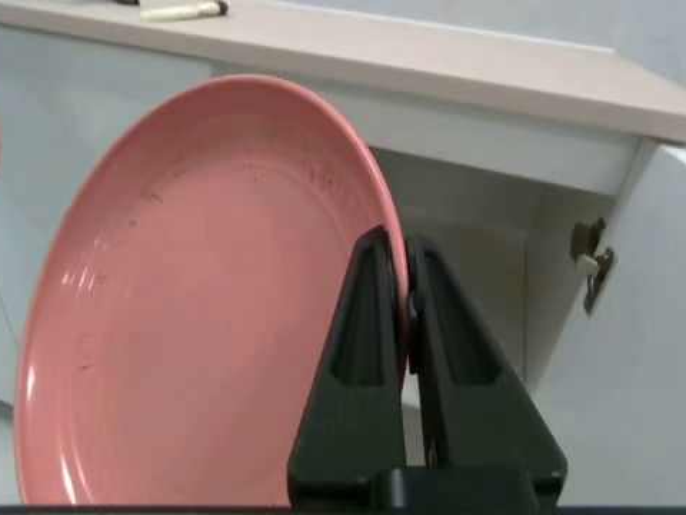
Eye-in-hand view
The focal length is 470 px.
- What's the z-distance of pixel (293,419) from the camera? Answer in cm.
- Estimated at 14.2 centimetres.
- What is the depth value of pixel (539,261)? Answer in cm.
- Looks like 65.9 centimetres.
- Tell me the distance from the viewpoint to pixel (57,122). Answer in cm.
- 49.5 centimetres from the camera.
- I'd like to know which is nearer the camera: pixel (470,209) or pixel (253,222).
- Pixel (253,222), by the look of it.
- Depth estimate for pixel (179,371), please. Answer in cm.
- That's 17.3 centimetres.
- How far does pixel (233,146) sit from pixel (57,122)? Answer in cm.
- 42.8 centimetres
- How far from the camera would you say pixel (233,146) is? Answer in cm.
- 17.1 centimetres.
